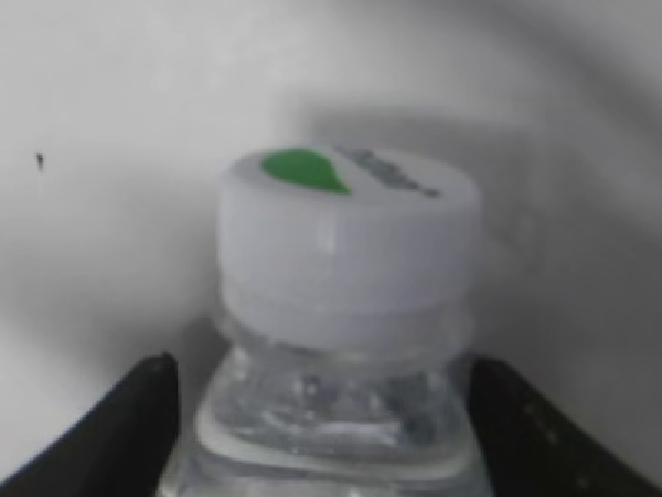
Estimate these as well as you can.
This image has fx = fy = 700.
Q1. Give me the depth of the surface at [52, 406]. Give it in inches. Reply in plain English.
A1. Looks like 5.2 inches.

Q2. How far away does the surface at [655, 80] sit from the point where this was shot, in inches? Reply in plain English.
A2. Estimated at 4.0 inches.

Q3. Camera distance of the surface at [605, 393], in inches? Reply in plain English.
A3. Around 4.8 inches.

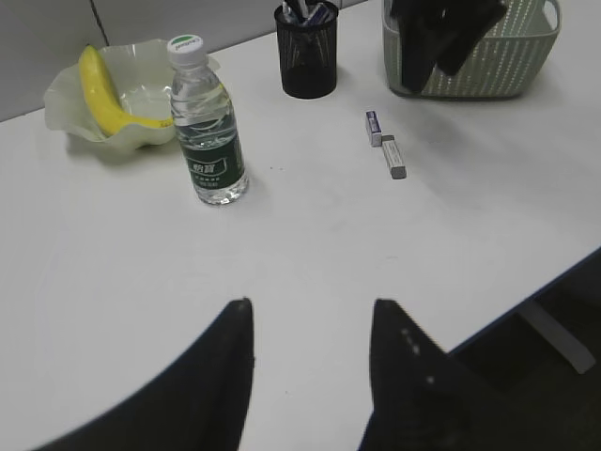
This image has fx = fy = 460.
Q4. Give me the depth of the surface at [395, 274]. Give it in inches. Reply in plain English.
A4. Looks like 16.5 inches.

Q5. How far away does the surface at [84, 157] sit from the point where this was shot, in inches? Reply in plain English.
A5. Estimated at 22.2 inches.

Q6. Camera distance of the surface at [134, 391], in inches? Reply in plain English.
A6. Around 14.1 inches.

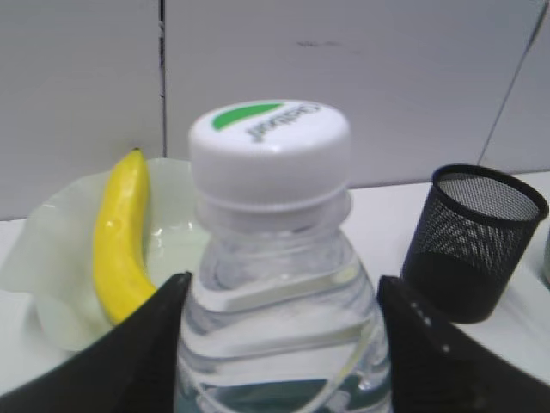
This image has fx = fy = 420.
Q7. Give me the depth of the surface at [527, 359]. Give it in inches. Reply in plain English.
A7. Looks like 12.2 inches.

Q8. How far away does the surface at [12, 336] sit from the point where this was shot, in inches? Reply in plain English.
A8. Estimated at 11.1 inches.

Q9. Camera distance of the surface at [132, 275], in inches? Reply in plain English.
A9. Around 11.2 inches.

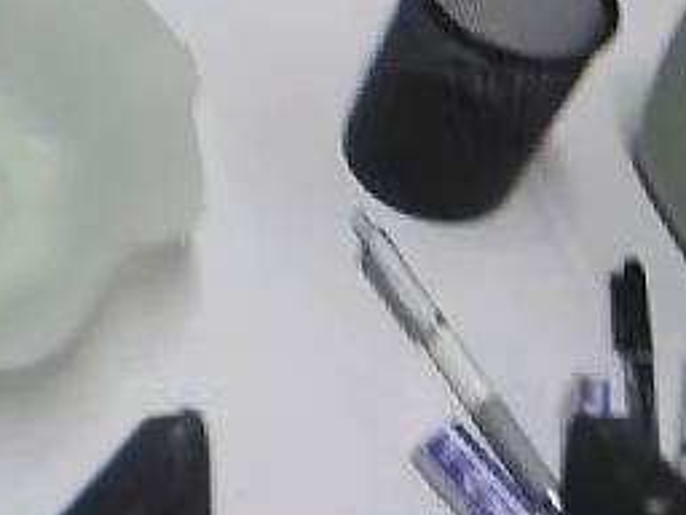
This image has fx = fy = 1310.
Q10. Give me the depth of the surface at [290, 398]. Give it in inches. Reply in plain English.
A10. Looks like 17.4 inches.

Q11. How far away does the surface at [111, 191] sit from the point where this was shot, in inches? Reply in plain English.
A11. Estimated at 18.4 inches.

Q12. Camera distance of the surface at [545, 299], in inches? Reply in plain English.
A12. Around 19.5 inches.

